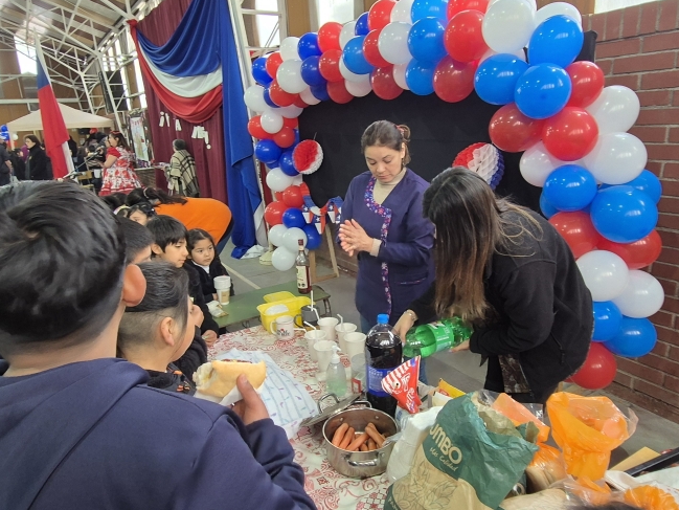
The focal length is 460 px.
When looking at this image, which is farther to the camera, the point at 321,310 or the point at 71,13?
the point at 71,13

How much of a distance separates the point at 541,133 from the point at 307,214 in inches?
102

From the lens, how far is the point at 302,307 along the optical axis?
2.21 m

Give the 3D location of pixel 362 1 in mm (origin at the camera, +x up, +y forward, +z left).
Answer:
(2249, 4126, -206)

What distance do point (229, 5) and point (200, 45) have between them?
93 centimetres

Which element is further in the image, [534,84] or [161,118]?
[161,118]

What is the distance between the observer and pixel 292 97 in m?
4.06

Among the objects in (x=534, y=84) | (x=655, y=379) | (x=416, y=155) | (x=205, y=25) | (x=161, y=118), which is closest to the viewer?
(x=534, y=84)

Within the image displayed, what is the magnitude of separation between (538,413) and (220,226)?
323cm

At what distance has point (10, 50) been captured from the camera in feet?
57.0

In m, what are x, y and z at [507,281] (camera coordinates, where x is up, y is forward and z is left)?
(-0.08, 1.34, -0.49)

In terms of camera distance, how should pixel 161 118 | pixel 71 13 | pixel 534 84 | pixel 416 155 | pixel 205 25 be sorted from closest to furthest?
pixel 534 84, pixel 416 155, pixel 205 25, pixel 161 118, pixel 71 13

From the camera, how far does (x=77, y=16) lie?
12743mm

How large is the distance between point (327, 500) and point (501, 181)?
7.32 feet

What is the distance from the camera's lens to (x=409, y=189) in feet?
6.78

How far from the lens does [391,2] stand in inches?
114

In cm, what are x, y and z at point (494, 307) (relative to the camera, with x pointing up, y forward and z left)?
(-17, 151, -51)

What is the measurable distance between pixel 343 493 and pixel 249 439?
0.53 meters

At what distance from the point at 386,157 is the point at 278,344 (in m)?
0.94

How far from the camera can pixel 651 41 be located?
2214mm

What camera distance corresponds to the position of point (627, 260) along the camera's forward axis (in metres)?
2.19

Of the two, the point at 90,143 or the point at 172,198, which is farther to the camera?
the point at 90,143

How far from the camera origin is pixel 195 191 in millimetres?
7139
